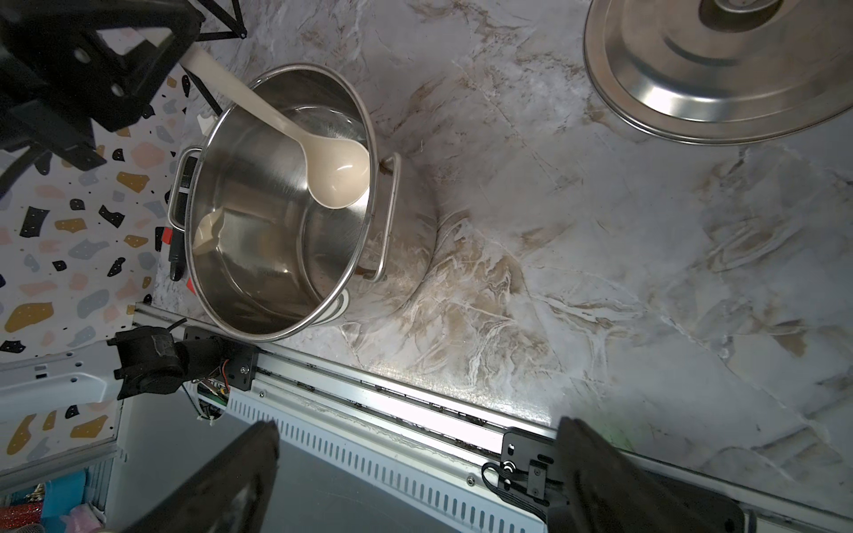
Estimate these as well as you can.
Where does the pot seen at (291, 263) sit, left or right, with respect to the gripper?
left
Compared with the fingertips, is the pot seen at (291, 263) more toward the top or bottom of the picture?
top
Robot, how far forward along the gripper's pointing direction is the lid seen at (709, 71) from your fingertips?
approximately 27.3 cm
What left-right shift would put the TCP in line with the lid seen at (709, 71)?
right: 27.5 cm
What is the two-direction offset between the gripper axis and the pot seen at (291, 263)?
left: 20.0 cm, down: 11.4 cm
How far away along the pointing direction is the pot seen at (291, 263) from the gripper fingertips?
approximately 34.4 cm
